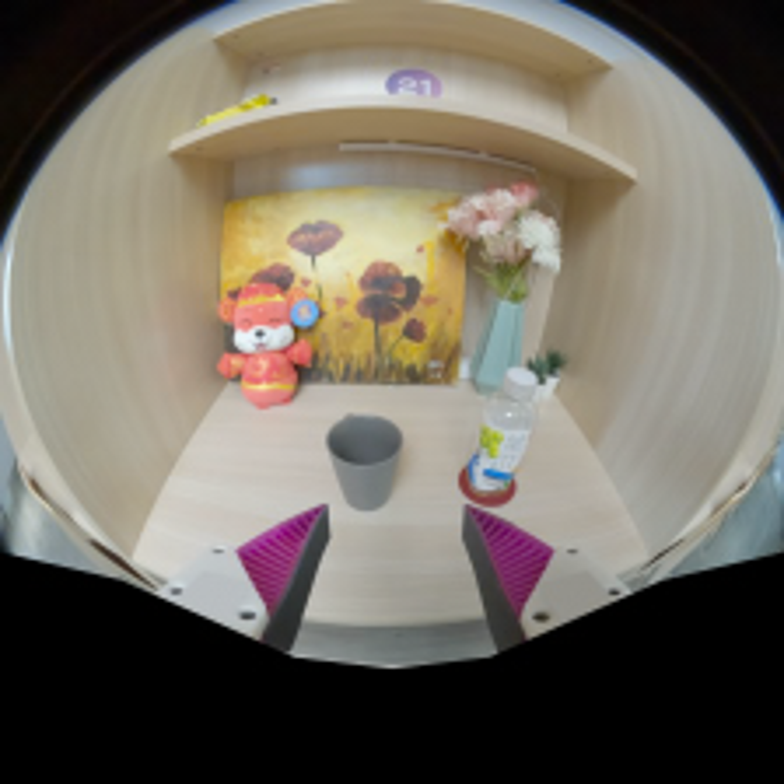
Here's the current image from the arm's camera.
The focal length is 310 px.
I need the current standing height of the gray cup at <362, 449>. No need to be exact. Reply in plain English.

It stands 11 cm high.

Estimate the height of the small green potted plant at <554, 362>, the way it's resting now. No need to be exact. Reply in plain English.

It's 10 cm tall.

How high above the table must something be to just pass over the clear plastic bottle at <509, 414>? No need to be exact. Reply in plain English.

It reaches 19 cm.

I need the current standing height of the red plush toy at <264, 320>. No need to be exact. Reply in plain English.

It's 21 cm tall.

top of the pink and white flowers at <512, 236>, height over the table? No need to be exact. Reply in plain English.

Its top is 40 cm up.

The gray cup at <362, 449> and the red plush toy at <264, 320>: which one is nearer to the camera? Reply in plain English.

Pretty sure it's the gray cup.

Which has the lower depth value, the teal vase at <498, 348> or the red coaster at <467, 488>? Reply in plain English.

That's the red coaster.

